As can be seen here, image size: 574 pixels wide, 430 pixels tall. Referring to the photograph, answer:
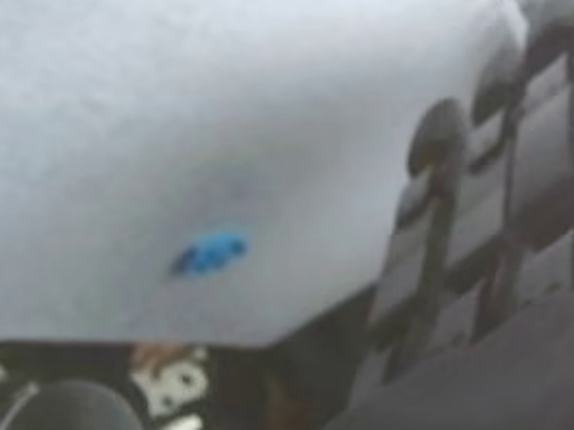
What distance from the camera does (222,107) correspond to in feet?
1.245

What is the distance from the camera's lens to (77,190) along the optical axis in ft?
1.281

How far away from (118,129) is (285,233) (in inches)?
10.39

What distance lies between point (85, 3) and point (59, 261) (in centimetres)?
21.3

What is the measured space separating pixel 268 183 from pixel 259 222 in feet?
0.221

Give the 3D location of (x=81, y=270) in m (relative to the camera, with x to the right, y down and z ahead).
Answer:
(-0.123, 0.035, 0.477)

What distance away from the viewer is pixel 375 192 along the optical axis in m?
0.618

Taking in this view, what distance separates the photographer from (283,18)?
335 mm

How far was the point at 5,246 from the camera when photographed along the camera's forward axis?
40.6 cm

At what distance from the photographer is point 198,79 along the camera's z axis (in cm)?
34.8

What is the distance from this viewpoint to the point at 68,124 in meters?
0.337

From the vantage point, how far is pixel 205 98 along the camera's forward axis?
366 millimetres

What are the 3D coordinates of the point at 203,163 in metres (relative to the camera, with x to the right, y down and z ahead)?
(-0.046, -0.029, 0.426)

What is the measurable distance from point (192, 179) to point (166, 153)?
4.5 cm

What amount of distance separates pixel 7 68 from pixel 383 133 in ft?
0.910

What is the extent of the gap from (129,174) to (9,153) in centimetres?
7.2

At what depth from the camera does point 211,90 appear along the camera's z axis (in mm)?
362

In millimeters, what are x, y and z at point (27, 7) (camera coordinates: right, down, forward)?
(-85, -70, 266)
